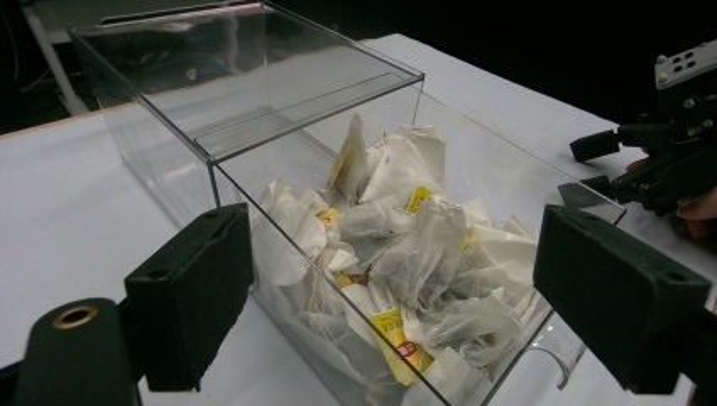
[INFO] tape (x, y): Not in this picture.
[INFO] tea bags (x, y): (x=398, y=254)
